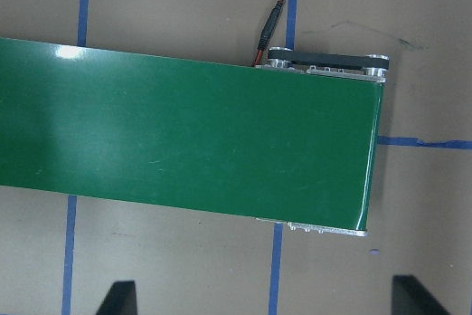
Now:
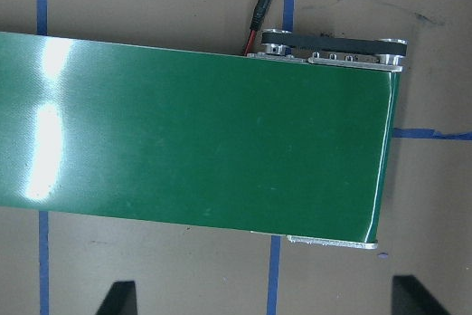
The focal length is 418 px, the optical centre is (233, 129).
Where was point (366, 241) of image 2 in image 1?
[357, 228]
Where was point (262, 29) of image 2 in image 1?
[268, 48]
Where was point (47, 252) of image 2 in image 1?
[73, 242]
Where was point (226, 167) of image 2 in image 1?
[236, 160]
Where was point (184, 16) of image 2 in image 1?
[202, 37]
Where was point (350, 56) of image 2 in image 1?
[341, 69]
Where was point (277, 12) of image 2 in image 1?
[280, 35]
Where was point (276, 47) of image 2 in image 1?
[279, 62]
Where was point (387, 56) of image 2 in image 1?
[372, 69]
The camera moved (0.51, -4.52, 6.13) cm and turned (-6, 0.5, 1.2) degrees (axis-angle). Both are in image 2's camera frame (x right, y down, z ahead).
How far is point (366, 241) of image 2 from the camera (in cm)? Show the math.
In image 1: (357, 228)
Lens distortion: small
With the camera's turn undone = (357, 228) rotated by (6, -0.5, -1.2) degrees = (352, 180)
Shift in y = 180 - 241 = -61 px
Pixels from centre = 180 - 129 = 51 px
Depth = (focal length · move down - pixels from centre · move ahead) / shift = (418 · (-4.52) - 51 · 6.13) / (-61) = (-1889.36 - 312.63) / (-61) = -2201.99 / (-61) = 36.1 cm
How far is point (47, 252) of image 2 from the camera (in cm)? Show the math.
In image 1: (73, 242)
Lens distortion: small
With the camera's turn undone = (73, 242) rotated by (6, -0.5, -1.2) degrees = (74, 200)
Shift in y = 200 - 252 = -52 px
Pixels from centre = 200 - 129 = 71 px
Depth = (focal length · move down - pixels from centre · move ahead) / shift = (418 · (-4.52) - 71 · 6.13) / (-52) = (-1889.36 - 435.23) / (-52) = -2324.59 / (-52) = 44.7 cm
